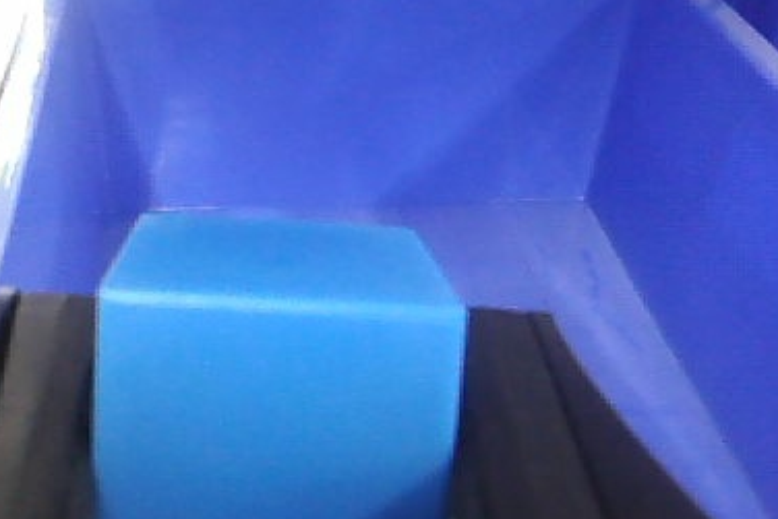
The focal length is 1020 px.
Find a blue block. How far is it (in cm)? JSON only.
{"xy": [280, 371], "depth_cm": 9.6}
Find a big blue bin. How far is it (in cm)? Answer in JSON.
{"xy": [607, 158], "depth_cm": 60.5}
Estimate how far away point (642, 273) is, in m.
0.56
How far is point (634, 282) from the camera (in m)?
0.57
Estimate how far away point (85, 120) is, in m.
0.54
